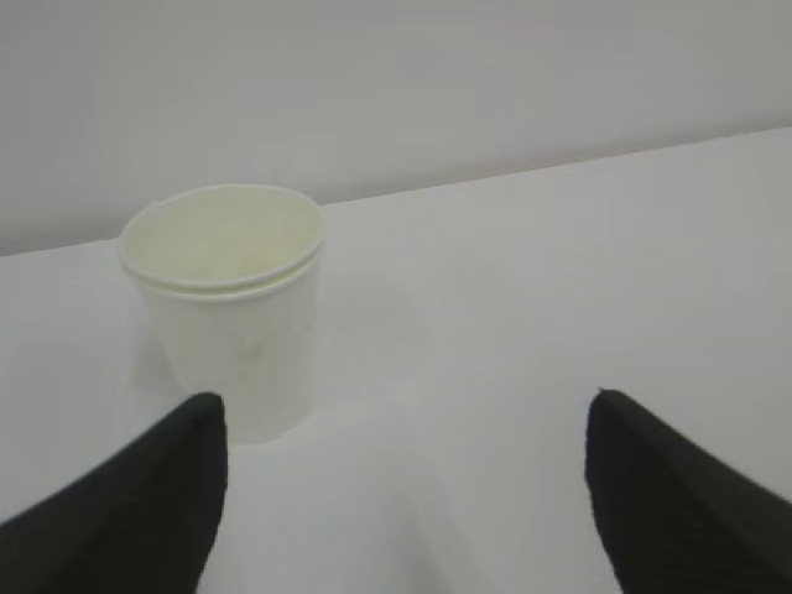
Input: L/R offset to the cup at 229,311 from the tips, in m? Roughly is fine.
Output: Left 0.06 metres
Input: i need the depth for the cup at 229,311
I need it in m. Roughly is fine.
Output: Roughly 0.20 metres
